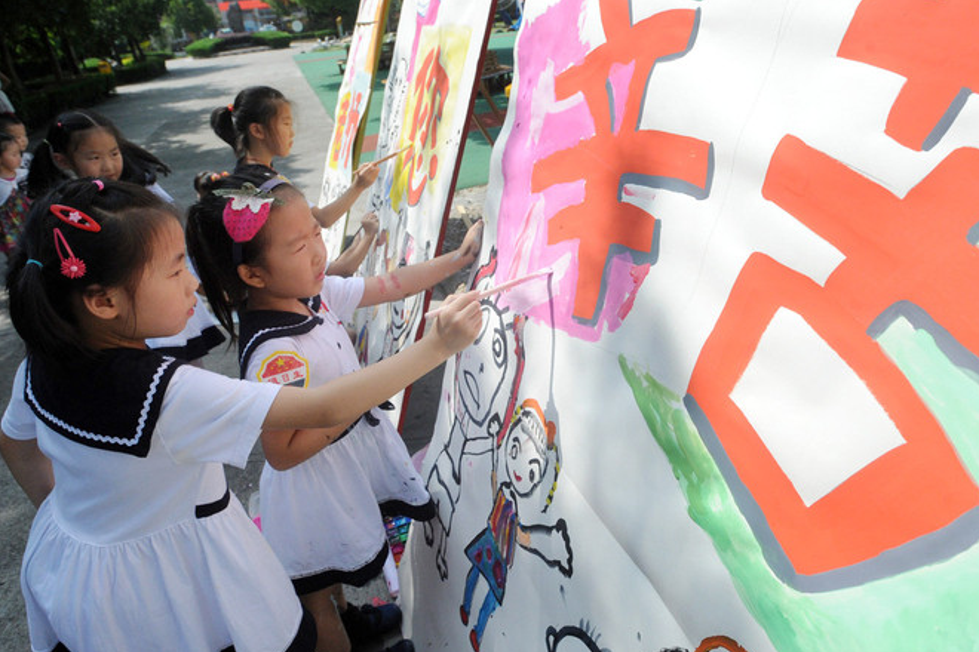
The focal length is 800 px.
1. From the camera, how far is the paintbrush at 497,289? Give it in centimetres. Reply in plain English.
That's 112.7 cm.
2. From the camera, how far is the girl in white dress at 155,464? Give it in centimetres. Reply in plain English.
Looks like 114.5 cm.
